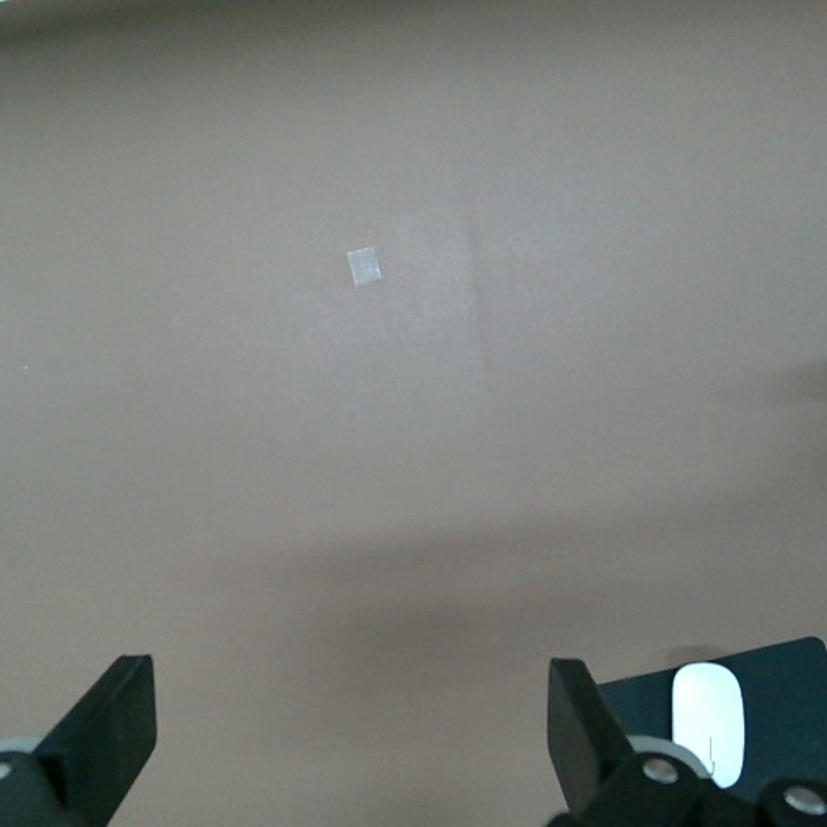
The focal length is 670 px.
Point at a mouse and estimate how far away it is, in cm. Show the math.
Pixel: (708, 710)
Endpoints: (672, 725), (743, 725)
Apparent size = 743 - 672 = 71 px
Real size: about 5.7 cm
Distance from the camera = focal length * real size / apparent size = 670 * 5.7 / 71 = 53.8 cm
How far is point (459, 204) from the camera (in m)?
0.569
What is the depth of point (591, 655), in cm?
58.3
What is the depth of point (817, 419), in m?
0.555
